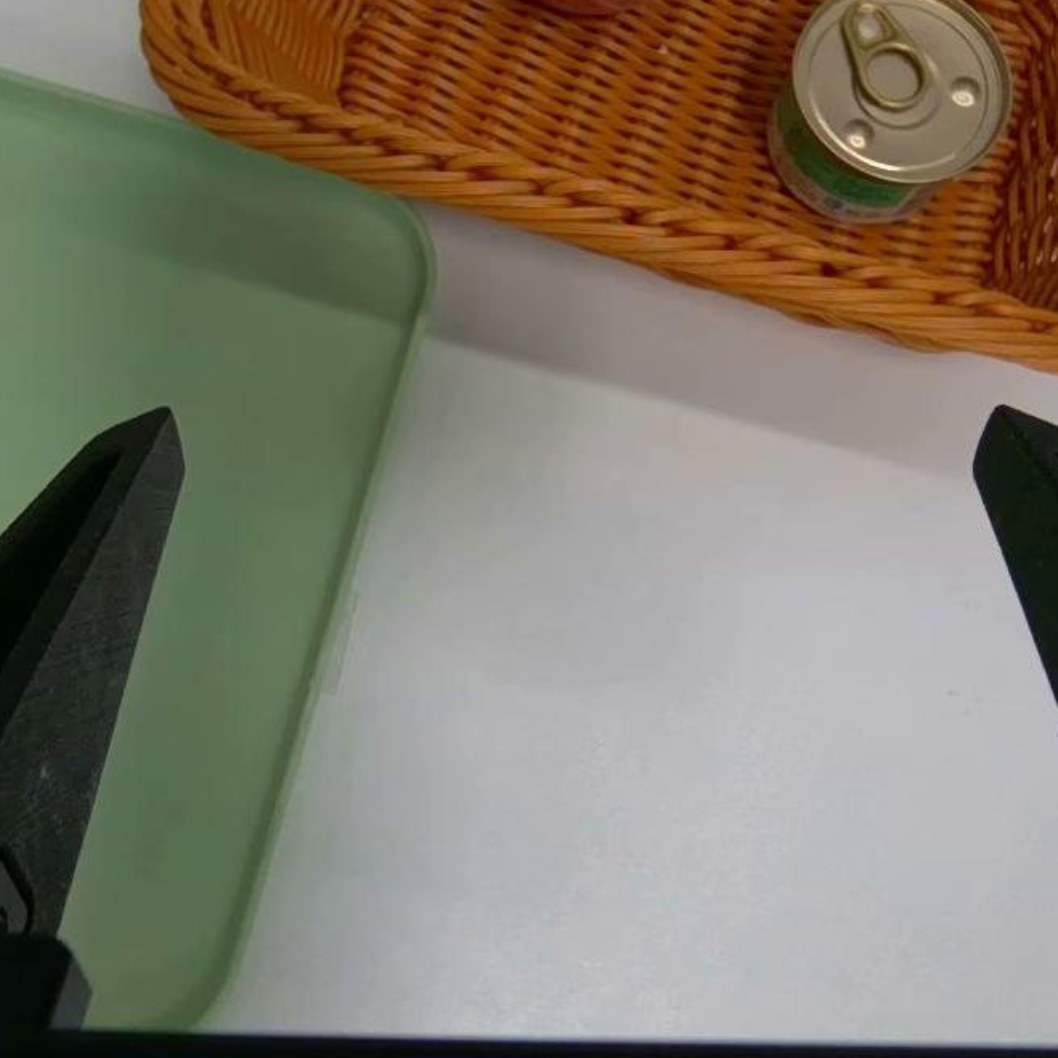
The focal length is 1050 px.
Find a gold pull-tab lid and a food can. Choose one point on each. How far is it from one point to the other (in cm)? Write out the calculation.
Gold pull-tab lid: pixel (872, 32), depth ≈ 31.2 cm
Food can: pixel (895, 105), depth ≈ 30.8 cm
Offset in the image plane ≈ 2.4 cm
Depth offset = 31.2 - 30.8 = 0.4 cm
Distance = √(offset in the image plane² + depth offset²) = √(2.4² + 0.4²) = 2.4 cm
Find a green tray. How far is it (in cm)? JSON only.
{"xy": [95, 268], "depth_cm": 32.6}
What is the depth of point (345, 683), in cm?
31.2
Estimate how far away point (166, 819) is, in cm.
29.9
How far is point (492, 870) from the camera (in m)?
0.306
